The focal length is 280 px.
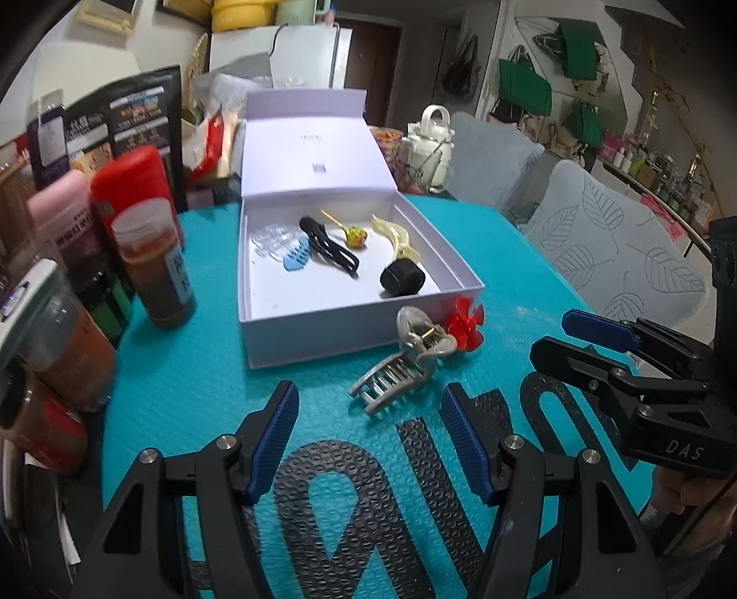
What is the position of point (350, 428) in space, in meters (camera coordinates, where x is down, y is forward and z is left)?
(0.089, 0.203, 0.013)

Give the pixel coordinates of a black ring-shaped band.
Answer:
(402, 277)

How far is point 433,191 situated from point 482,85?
1.71 metres

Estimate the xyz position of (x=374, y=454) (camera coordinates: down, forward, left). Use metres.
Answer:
(0.105, 0.191, -0.006)

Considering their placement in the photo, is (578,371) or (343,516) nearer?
(578,371)

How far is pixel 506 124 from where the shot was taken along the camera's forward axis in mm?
1433

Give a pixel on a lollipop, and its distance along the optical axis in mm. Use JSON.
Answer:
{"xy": [353, 235], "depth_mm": 350}

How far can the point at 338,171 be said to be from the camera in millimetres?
375

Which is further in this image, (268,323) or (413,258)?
(413,258)

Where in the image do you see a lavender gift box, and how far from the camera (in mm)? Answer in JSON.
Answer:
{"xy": [322, 338], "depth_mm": 227}

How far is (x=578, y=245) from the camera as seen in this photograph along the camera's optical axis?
458 millimetres

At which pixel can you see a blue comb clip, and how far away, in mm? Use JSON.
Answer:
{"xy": [295, 260], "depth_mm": 322}

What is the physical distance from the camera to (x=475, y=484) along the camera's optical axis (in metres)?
0.07

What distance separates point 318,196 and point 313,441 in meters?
0.30

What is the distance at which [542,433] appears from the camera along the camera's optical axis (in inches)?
8.32

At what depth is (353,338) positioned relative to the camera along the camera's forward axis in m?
0.24

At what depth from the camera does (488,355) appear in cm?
27.0

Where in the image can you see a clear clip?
(272, 238)

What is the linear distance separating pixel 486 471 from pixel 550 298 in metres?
0.38

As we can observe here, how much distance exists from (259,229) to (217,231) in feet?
0.22

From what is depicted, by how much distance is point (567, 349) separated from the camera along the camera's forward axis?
0.359ft

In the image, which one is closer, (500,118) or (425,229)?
(425,229)
